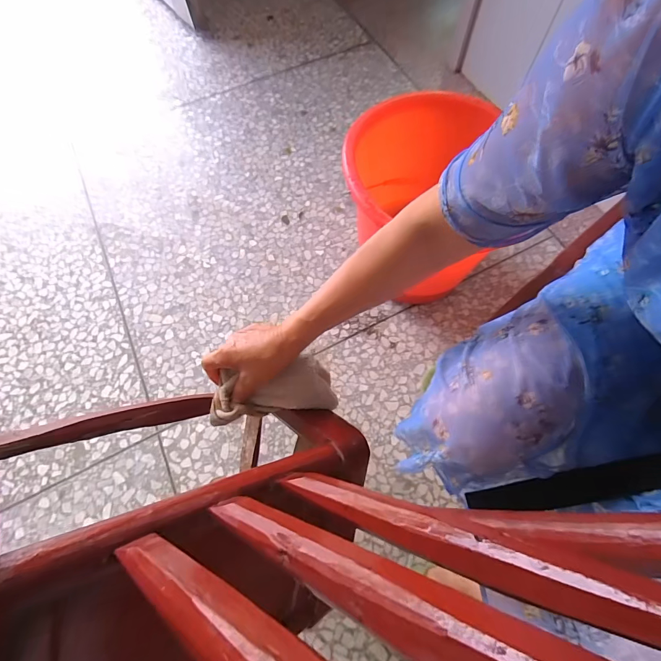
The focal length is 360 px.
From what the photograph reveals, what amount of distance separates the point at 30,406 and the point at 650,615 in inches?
39.12

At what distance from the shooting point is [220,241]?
92.3 cm

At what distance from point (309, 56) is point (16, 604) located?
1496 mm

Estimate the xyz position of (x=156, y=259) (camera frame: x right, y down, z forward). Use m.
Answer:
(-0.446, -0.185, 0.910)

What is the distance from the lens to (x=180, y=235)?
0.936 metres

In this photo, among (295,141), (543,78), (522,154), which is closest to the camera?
(543,78)

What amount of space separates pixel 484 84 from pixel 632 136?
1.423 meters

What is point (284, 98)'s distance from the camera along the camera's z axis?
1130 mm

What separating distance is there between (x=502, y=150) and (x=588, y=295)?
0.212 meters

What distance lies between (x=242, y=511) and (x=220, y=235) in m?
0.792

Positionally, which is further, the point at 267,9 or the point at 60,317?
the point at 267,9

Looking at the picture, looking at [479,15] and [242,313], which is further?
[479,15]

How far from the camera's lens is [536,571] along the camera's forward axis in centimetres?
17.8

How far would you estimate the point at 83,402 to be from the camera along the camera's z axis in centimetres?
77.0

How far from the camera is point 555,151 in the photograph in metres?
0.193

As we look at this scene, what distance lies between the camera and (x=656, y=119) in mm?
150

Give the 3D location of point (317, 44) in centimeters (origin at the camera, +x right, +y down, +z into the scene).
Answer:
(-4.5, -100.1, 120.6)

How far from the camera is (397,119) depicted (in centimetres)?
67.6

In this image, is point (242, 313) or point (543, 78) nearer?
point (543, 78)

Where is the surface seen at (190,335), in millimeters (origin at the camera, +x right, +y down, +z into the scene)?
(-320, 10, 820)

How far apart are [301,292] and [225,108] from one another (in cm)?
73.5

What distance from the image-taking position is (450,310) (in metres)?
0.832

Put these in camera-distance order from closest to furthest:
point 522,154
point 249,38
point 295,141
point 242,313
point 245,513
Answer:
point 522,154, point 245,513, point 242,313, point 295,141, point 249,38
